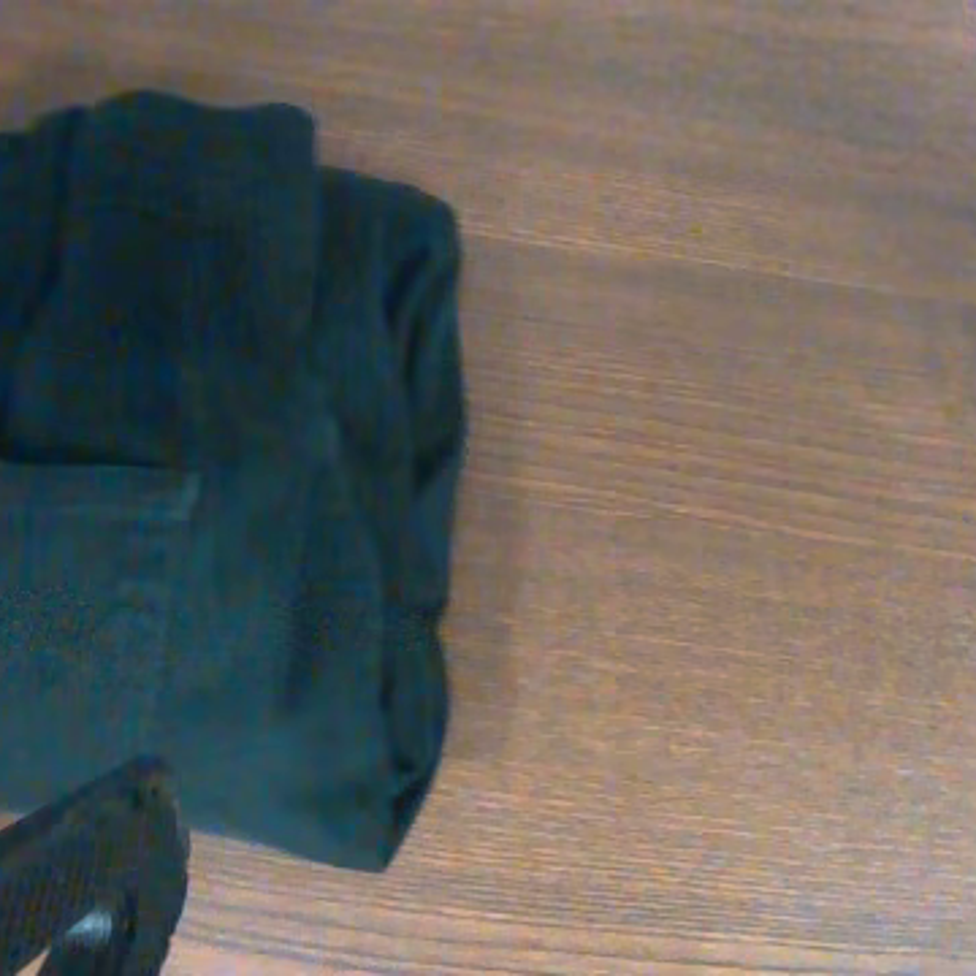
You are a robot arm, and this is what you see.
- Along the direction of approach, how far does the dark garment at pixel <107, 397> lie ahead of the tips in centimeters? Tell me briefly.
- Estimated 15 cm.
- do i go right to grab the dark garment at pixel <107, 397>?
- nope
